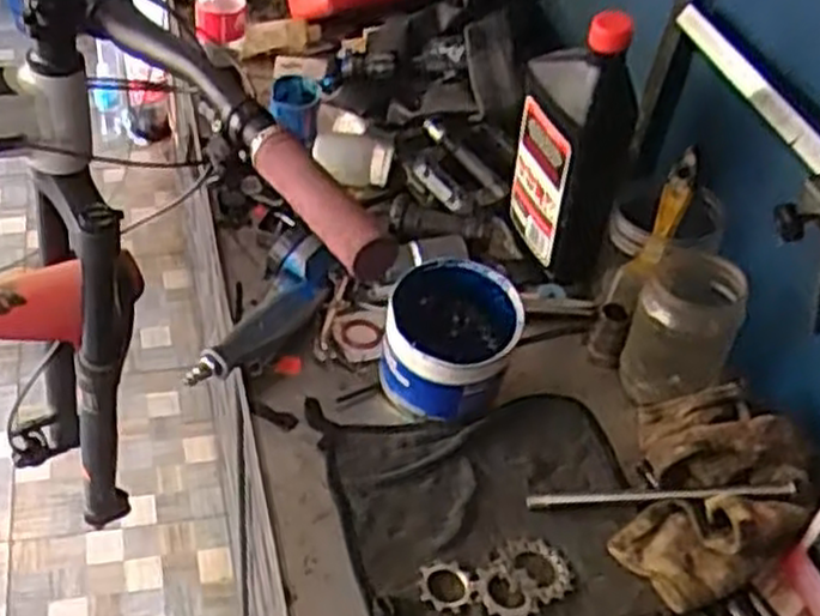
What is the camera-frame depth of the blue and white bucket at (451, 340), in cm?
73.7
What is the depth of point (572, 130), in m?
0.762
